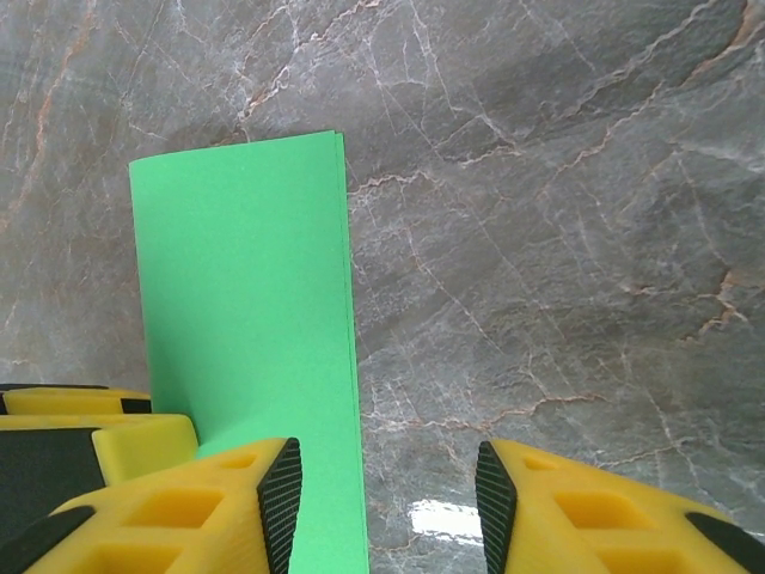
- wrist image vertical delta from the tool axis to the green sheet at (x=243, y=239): 1.5 cm up
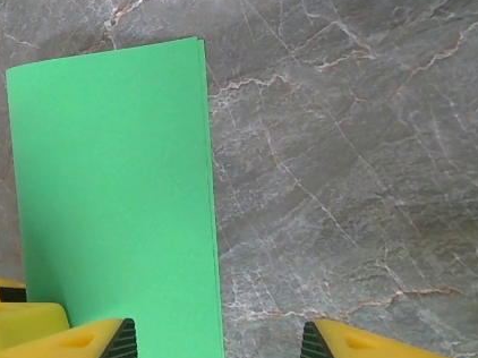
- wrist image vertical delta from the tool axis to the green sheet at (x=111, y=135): 1.3 cm up
